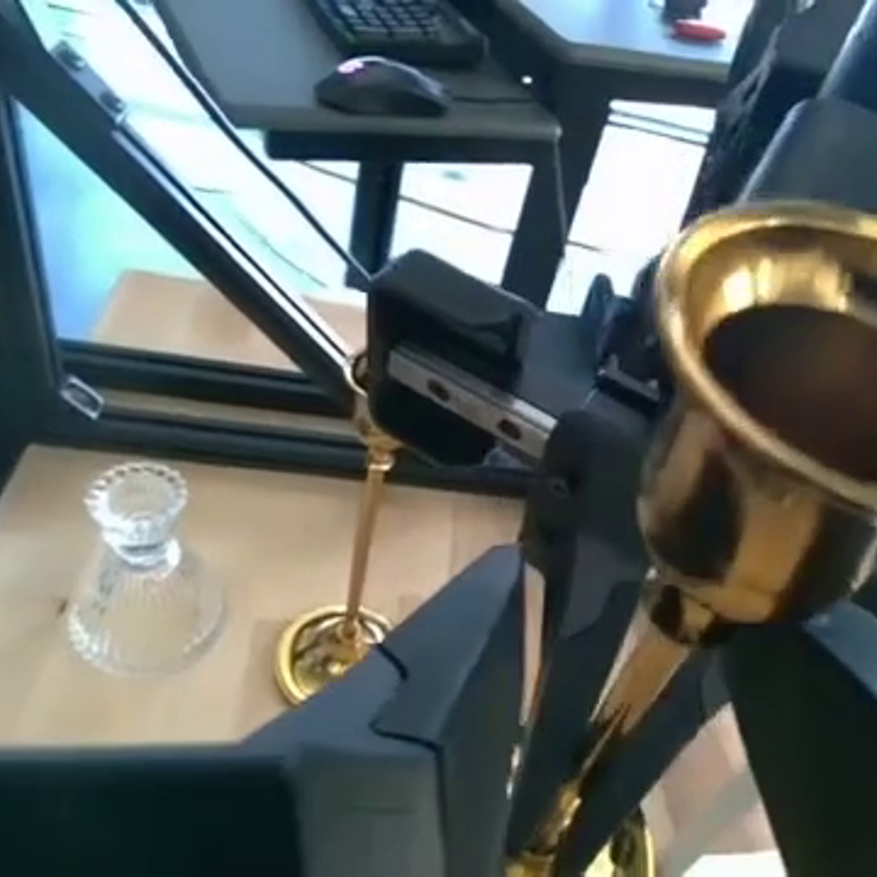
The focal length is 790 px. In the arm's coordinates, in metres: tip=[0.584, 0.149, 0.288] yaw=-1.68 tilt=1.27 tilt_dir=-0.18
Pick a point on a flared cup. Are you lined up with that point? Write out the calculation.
Flared cup: pixel (863, 366)
Where the gripper would land if lowered vertically: (633, 573)
Offset right in the picture ≈ 0.011 m
Offset up in the picture ≈ -0.007 m, ignoring height (the point only appears above the landing spot because of the viewpoint)
Picture right, in the arm's axes = (cos(yaw), sin(yaw)) = (cos(-1.68), sin(-1.68)) = (-0.109, -0.994)
Picture up, in the arm's axes = (-sin(yaw), cos(yaw)) = (0.994, -0.109)
Move = offset right · picture right + offset up · picture up = 0.011 · (-0.109, -0.994) + (-0.007) · (0.994, -0.109) = (-0.008, -0.010) m
Target = tip + move = (0.584, 0.149) + (-0.008, -0.010) = (0.576, 0.139) m
Length of the move = √((-0.008)² + (-0.010)²) = 0.013 m
Lined up (within 0.02 m)? 0.013 < 0.02, so yes
